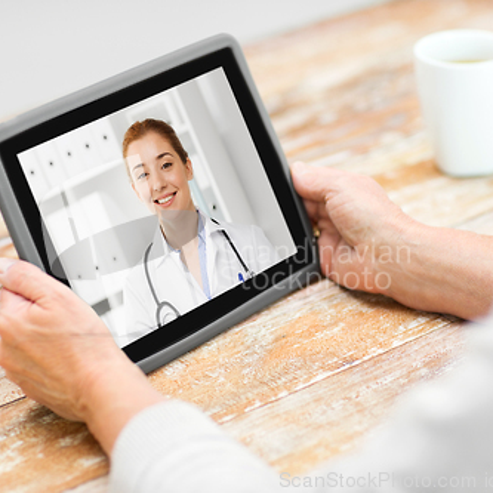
Let's figure out how wide the tablet computer is. Measure in centimeters.

roughly 22.5 centimeters

Tell me the distance from the camera to the tablet computer. Measure in centimeters.

Depth: 58.6 centimeters.

What distance is the white ceramic mug from the camera at in centimeters?

70.9 centimeters from the camera.

distance from the white ceramic mug at pixel (474, 96) to the tablet computer at pixel (156, 199) in centimeters?

Around 28.9 centimeters.

